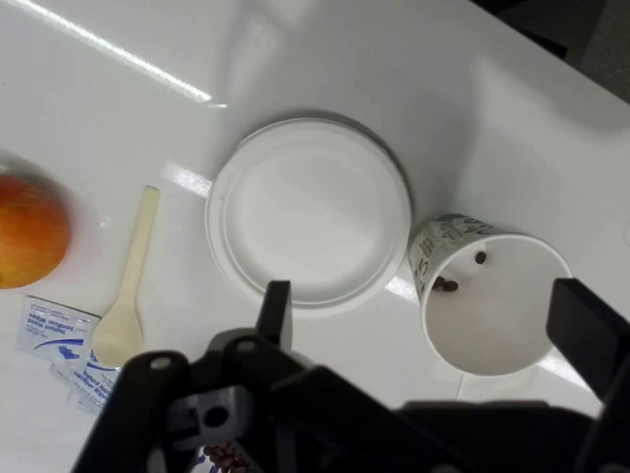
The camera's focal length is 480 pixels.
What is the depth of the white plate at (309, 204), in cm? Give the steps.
True span ≈ 14.7 cm
Opposite edges: (214, 186), (406, 243)
Span in the image = √((406 − 214)² + (243 − 186)²) = 200 px
Depth = focal length × true span ÷ span in the image = 480 × 14.7 ÷ 200 = 35.3 cm
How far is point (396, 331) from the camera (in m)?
0.394
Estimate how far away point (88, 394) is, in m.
0.389
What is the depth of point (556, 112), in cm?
35.0
